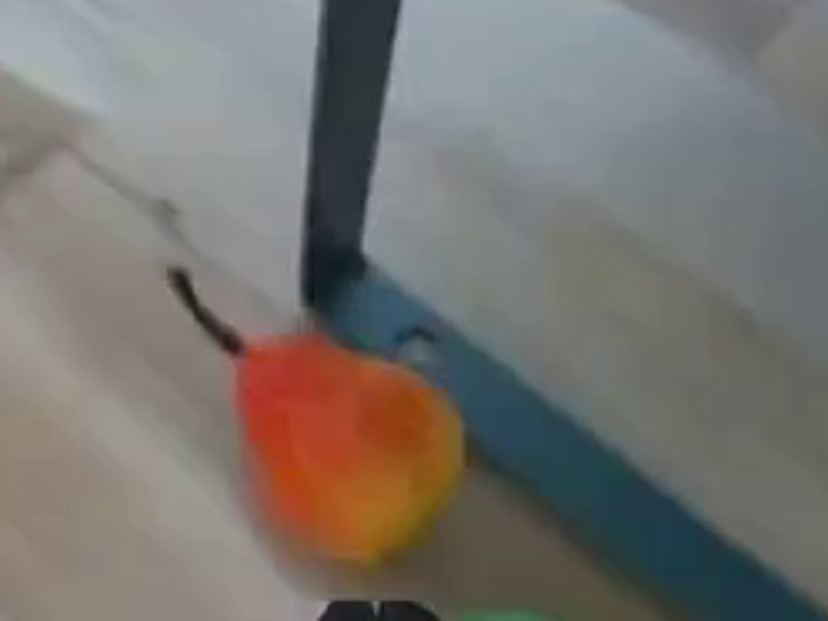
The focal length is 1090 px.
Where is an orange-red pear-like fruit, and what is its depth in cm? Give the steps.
Location: (352, 422)
Edges: (259, 501), (329, 339)
Span in pixels = sqrt((329 - 259)**2 + (501 - 339)**2) = 176 px
True span ~ 2.6 cm
Depth = focal length * true span / span in pixels = 1090 * 2.6 / 176 = 16.1 cm
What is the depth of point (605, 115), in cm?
20.6
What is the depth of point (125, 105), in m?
0.206
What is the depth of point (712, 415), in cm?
18.2
